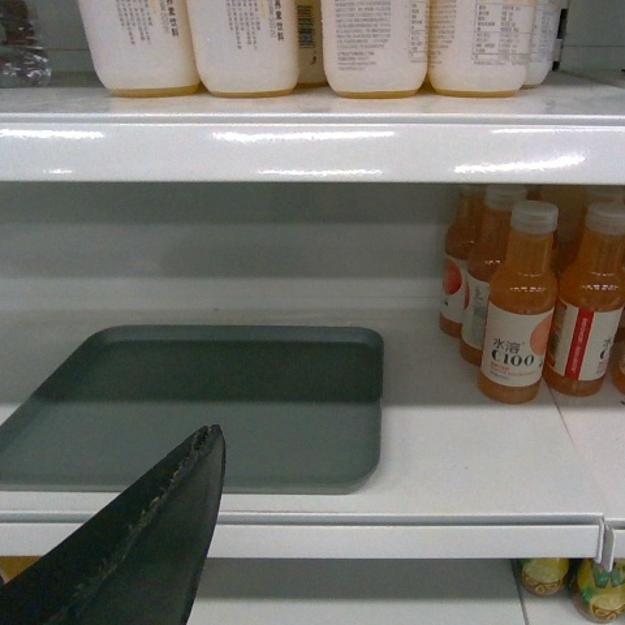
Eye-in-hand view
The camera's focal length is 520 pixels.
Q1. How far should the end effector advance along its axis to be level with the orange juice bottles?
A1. About 34.0 centimetres

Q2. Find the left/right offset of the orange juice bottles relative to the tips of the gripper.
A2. Right: 10.7 centimetres

